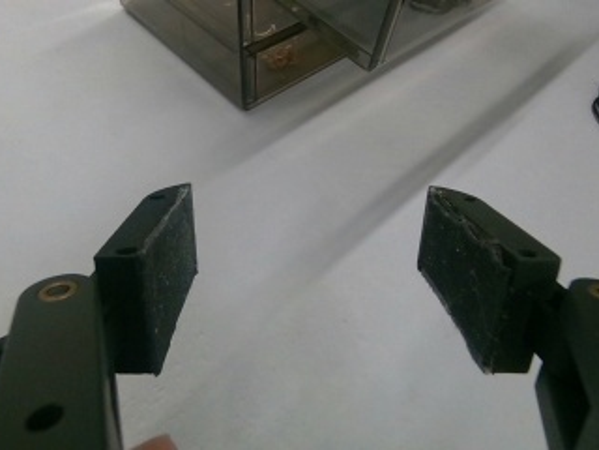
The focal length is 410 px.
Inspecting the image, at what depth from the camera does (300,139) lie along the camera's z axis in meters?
0.217

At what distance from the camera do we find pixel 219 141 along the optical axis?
21.1cm

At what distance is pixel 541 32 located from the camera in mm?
293

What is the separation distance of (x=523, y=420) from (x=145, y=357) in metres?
0.141

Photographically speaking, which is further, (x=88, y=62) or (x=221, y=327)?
(x=88, y=62)

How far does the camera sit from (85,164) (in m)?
0.196

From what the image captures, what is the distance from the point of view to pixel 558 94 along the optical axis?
258mm

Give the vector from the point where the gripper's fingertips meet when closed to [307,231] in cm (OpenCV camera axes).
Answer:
(0.3, 0.8, 7.9)

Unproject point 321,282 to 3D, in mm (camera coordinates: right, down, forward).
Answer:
(9, 24, 174)

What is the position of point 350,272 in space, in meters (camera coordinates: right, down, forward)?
(0.022, 0.021, 0.177)

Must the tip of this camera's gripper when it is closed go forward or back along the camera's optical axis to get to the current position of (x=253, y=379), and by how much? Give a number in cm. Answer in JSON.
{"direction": "forward", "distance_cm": 4.2}

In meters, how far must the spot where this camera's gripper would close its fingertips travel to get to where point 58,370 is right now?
0.067

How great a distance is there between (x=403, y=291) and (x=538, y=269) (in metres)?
0.103

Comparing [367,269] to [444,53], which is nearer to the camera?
[367,269]

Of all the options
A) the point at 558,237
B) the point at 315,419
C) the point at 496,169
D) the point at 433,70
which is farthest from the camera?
the point at 433,70

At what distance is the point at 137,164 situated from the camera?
19.9cm

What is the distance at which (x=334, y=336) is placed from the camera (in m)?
0.161

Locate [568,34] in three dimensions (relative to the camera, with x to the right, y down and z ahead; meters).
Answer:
(0.190, -0.135, 0.294)

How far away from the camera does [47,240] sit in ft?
0.563

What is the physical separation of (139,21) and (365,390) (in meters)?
0.259

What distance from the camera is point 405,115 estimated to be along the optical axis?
235 millimetres

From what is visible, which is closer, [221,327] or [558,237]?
[221,327]

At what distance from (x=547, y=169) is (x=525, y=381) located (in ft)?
0.391

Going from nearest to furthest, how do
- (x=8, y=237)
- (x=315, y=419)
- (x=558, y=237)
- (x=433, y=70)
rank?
1. (x=315, y=419)
2. (x=8, y=237)
3. (x=558, y=237)
4. (x=433, y=70)

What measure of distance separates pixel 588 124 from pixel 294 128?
175mm

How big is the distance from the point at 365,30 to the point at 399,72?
12.9cm

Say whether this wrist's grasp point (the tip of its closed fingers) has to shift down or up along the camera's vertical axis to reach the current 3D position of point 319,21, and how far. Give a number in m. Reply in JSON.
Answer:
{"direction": "up", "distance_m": 0.070}
